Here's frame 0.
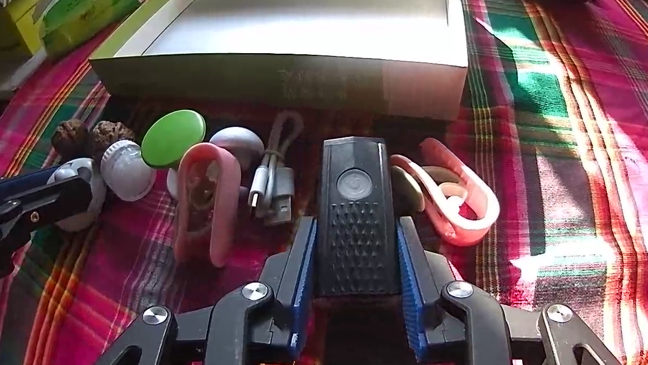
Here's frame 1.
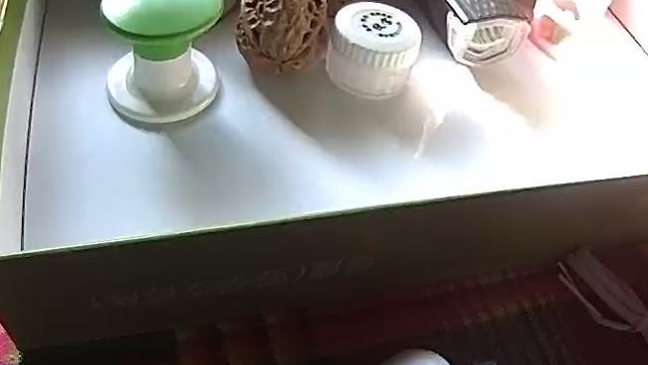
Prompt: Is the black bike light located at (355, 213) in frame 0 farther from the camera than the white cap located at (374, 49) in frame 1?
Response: No

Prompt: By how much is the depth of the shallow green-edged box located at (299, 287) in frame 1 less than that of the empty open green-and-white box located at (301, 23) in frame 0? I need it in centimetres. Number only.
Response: 10.1

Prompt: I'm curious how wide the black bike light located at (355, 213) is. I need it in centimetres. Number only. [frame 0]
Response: 2.6

